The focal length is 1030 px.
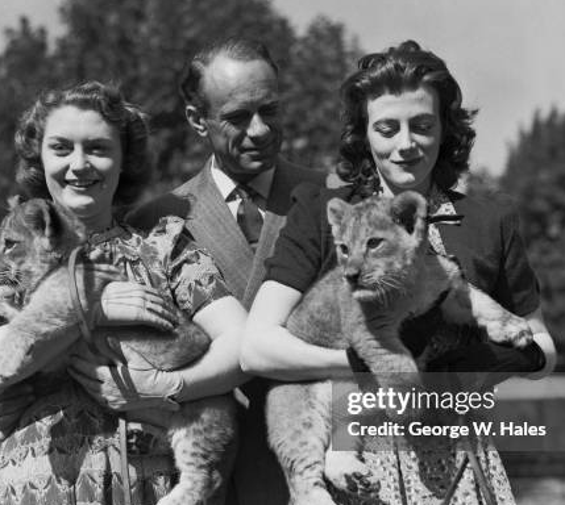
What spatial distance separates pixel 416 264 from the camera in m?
4.08

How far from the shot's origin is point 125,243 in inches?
178

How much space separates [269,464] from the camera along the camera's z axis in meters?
4.67

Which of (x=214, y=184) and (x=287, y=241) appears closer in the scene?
(x=287, y=241)

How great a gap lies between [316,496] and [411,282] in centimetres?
92

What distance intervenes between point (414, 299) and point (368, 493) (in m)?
0.79

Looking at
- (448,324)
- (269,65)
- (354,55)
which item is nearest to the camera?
(448,324)

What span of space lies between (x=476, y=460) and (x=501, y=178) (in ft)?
129

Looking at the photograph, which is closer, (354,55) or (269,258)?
(269,258)

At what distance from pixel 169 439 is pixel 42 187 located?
1.33 meters

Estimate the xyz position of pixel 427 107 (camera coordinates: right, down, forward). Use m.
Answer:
(0.58, -0.59, 4.19)

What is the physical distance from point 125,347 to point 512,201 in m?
1.77

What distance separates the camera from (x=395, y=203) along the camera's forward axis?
3.96 m

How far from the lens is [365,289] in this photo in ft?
13.2

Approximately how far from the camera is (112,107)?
180 inches

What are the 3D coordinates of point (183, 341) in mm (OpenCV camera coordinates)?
(-413, 372, 4293)

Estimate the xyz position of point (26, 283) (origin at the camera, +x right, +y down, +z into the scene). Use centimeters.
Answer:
(-109, 13, 439)

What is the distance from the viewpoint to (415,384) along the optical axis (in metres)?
3.95

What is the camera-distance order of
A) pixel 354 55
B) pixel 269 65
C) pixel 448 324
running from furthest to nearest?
pixel 354 55, pixel 269 65, pixel 448 324

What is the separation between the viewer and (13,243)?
439cm

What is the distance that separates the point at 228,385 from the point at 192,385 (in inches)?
6.4

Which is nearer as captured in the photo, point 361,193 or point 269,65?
point 361,193

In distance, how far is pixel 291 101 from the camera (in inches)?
814
